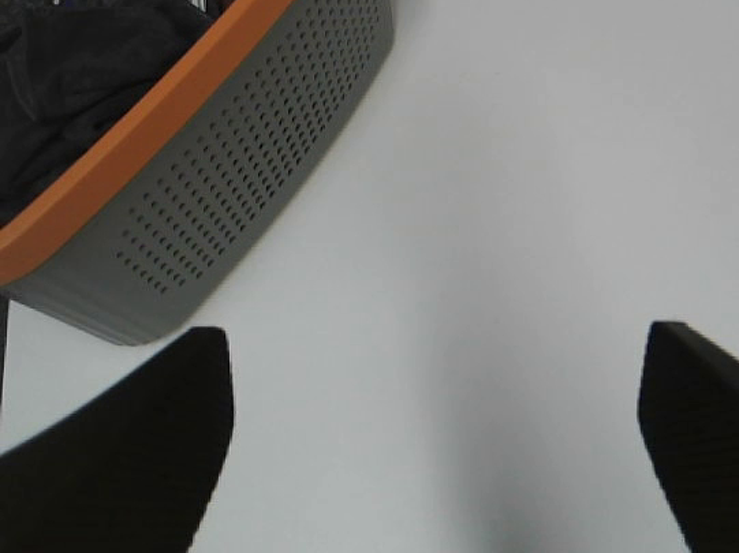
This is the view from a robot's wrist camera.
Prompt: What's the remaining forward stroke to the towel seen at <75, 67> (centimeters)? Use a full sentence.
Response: The towel seen at <75, 67> lies ahead of the gripper tips, along the gripper axis, by 32.8 centimeters.

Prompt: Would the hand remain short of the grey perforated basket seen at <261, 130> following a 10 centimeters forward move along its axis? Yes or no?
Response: yes

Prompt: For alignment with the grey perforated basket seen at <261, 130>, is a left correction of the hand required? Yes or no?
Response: yes

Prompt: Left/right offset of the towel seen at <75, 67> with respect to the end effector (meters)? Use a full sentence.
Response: The horizontal offset in the image from the tool tip to the towel seen at <75, 67> is 0.220 meters to the left.

